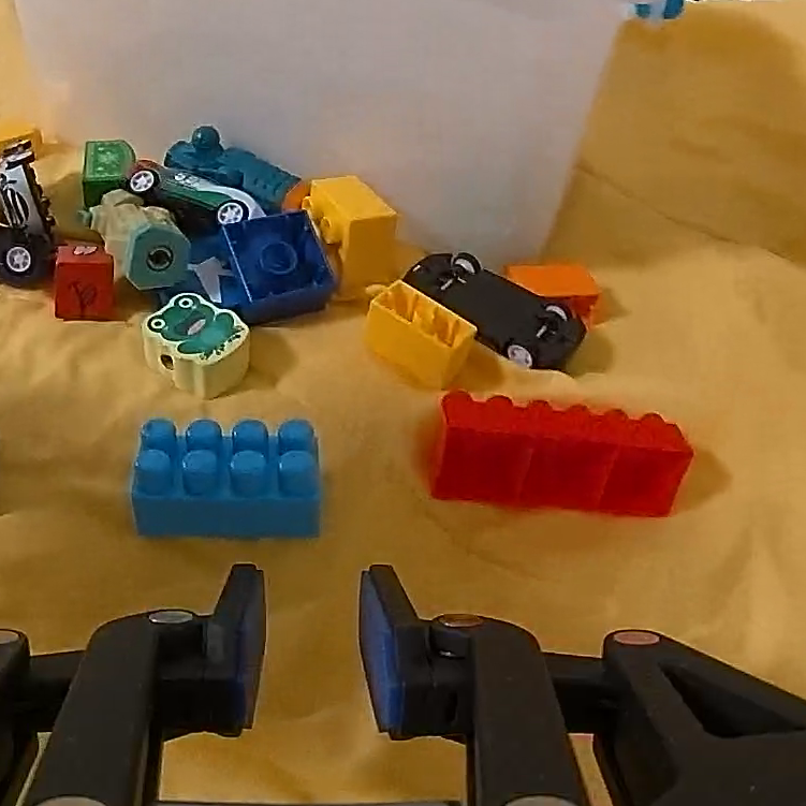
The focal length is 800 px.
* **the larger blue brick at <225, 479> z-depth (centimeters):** 20.6
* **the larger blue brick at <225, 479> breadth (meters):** 0.030
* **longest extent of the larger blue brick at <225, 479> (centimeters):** 4.9
